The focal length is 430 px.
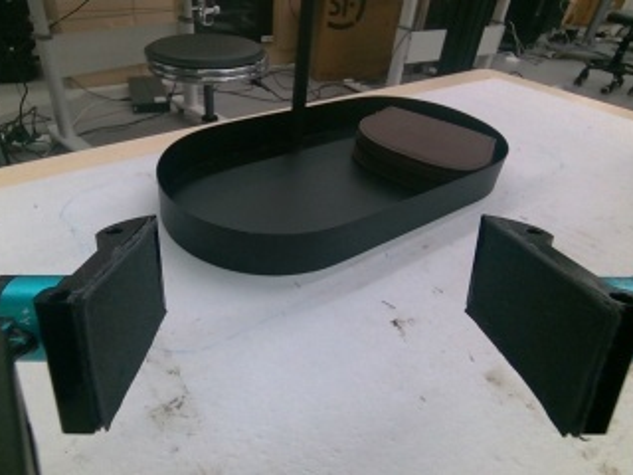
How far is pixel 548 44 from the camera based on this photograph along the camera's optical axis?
3.75m

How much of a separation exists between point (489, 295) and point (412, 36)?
235.7 cm

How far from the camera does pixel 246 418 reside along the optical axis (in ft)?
0.58

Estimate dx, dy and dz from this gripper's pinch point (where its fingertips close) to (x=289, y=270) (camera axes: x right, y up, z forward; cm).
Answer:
(-1.5, -1.1, 13.6)

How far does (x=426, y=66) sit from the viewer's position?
2413mm

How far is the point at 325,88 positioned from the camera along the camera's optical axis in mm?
2544

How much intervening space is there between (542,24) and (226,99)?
2.94 metres

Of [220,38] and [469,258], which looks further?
[220,38]

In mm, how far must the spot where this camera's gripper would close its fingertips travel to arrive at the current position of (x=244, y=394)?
100

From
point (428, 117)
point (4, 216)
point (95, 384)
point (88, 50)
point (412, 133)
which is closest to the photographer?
point (95, 384)

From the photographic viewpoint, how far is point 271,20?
2688 millimetres

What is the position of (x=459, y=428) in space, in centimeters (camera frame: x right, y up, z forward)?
(6.0, -8.1, 18.7)

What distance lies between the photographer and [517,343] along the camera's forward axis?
0.312ft

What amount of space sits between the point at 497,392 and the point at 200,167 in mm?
250

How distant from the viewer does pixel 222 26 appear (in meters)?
2.60

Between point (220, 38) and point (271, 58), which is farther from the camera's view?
point (271, 58)

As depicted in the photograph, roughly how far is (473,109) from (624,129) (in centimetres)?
16.5

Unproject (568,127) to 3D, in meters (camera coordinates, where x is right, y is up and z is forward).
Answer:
(0.280, 0.123, 0.503)

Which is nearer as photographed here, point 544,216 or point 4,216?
point 4,216

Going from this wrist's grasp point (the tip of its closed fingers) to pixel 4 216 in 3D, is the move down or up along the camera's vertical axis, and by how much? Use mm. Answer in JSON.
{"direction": "up", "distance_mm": 21}

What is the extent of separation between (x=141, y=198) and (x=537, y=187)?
1.049 ft

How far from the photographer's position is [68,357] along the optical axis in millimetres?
67

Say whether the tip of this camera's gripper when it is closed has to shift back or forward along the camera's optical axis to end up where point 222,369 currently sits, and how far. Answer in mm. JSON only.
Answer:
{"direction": "forward", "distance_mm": 81}

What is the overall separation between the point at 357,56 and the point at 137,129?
1455 mm

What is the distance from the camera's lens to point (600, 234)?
326mm

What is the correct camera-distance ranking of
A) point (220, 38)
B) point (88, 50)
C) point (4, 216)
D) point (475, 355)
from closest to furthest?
point (475, 355), point (4, 216), point (220, 38), point (88, 50)

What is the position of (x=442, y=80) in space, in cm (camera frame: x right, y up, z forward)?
(17.7, 22.4, 62.7)
